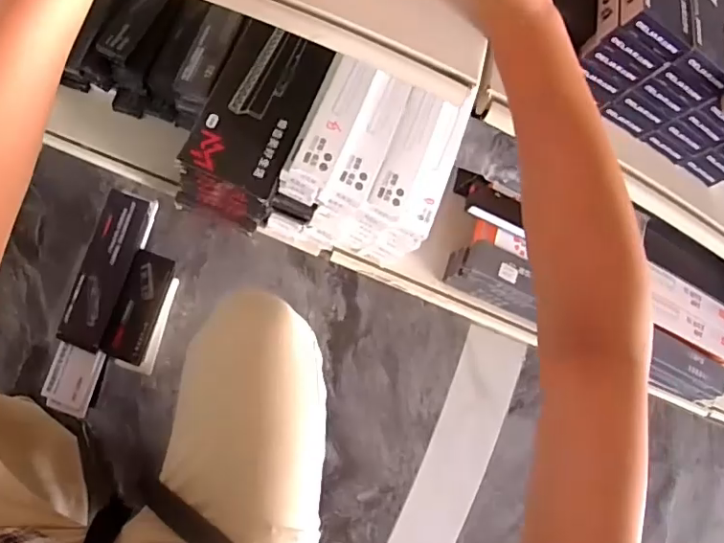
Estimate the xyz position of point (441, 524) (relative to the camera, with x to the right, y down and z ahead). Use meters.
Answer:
(0.162, 0.445, 0.973)

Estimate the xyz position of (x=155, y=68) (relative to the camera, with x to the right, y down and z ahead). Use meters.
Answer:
(-0.257, -0.260, 0.684)

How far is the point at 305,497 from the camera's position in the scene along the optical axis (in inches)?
24.40

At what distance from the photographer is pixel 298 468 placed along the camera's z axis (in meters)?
0.614

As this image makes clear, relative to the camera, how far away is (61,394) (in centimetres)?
69.9

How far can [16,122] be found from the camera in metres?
0.261

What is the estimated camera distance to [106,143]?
2.559ft

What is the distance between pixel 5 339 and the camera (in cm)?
82.3

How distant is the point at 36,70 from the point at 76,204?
65.4 centimetres

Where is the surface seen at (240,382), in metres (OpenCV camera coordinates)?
(-0.121, 0.116, 0.589)

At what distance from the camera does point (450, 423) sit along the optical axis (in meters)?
0.995

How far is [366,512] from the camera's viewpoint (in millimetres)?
940

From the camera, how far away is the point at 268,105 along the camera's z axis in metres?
0.663
